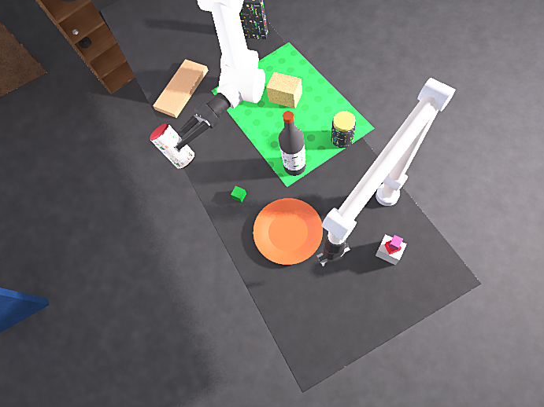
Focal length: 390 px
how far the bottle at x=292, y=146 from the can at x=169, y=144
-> 1 ft
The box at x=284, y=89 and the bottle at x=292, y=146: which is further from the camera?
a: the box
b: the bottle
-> a
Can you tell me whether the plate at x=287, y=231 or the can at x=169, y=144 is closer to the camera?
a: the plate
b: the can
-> b
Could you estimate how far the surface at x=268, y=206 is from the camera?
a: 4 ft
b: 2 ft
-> a
